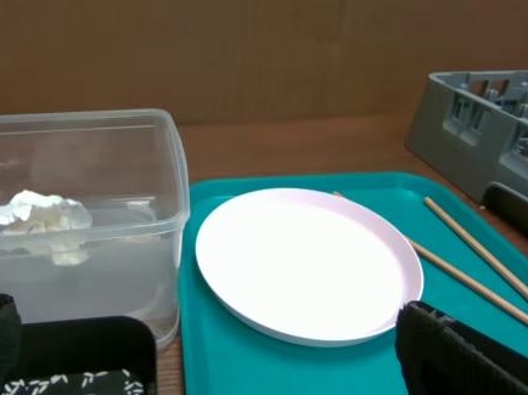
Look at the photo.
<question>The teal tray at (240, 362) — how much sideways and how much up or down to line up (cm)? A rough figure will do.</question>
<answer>right by 2 and down by 16</answer>
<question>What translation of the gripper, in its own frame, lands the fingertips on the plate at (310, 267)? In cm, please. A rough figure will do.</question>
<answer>right by 9, down by 15 and forward by 20</answer>
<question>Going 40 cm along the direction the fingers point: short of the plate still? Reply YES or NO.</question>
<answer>NO</answer>
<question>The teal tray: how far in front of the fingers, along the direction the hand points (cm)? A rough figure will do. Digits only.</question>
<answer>11</answer>
